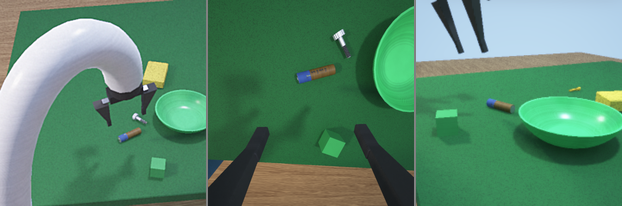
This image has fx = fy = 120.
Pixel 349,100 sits 23.9 centimetres from the camera.
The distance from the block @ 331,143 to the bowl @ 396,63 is 19.7 centimetres.
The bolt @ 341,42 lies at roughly 19.8 centimetres from the camera.
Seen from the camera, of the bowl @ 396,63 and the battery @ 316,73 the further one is the bowl.
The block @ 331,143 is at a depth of 21.8 centimetres.
